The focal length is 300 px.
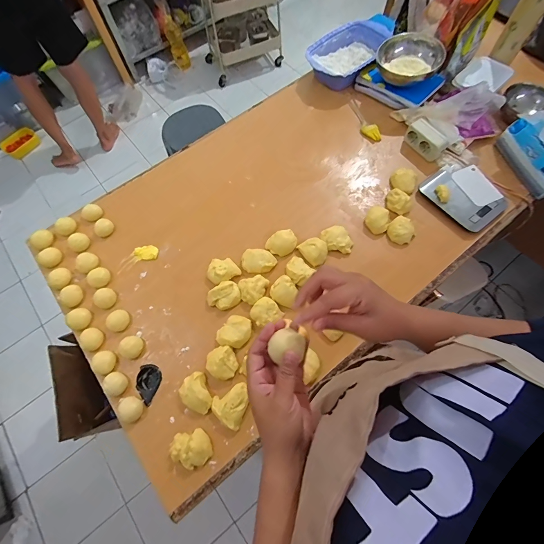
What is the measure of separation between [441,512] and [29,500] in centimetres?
156.4

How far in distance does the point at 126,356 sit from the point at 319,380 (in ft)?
1.33

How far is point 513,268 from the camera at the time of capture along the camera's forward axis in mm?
1317

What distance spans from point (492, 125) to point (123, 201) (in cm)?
100.4

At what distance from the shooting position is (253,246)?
0.75m

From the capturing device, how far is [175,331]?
66.1 cm

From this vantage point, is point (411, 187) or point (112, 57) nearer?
point (411, 187)

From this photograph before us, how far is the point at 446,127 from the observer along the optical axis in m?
0.79

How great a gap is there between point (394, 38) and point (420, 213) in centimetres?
53.7

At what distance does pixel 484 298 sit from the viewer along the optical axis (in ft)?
4.26

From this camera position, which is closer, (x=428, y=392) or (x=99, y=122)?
(x=428, y=392)

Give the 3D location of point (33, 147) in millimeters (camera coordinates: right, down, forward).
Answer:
(-1571, -820, 1972)

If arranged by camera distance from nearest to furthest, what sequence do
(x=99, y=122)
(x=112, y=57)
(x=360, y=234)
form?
(x=360, y=234) → (x=99, y=122) → (x=112, y=57)

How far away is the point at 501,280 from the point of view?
137.7 cm

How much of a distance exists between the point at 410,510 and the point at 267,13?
2.55 m

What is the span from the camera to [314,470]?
0.834ft

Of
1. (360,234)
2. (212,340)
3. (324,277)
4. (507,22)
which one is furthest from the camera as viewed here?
(507,22)

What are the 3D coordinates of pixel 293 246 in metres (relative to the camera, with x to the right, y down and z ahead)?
(0.051, -0.062, 0.712)

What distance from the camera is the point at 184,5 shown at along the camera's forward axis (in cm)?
206.3

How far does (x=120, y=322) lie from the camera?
25.91 inches

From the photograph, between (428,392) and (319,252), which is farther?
(319,252)

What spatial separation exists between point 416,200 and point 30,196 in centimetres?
251.6

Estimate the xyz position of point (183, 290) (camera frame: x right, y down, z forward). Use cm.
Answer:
(-20.6, 4.3, 69.8)
